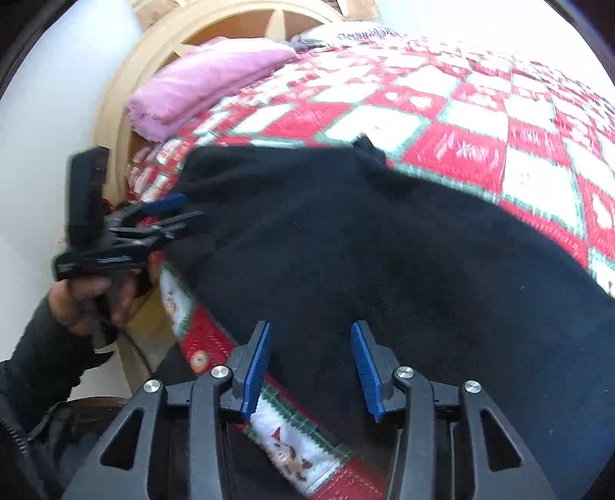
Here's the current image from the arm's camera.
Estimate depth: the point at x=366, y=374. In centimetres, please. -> Around 8.4 cm.
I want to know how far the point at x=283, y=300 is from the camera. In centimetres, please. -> Around 14.1 cm.
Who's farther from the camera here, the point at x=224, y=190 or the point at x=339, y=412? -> The point at x=224, y=190.
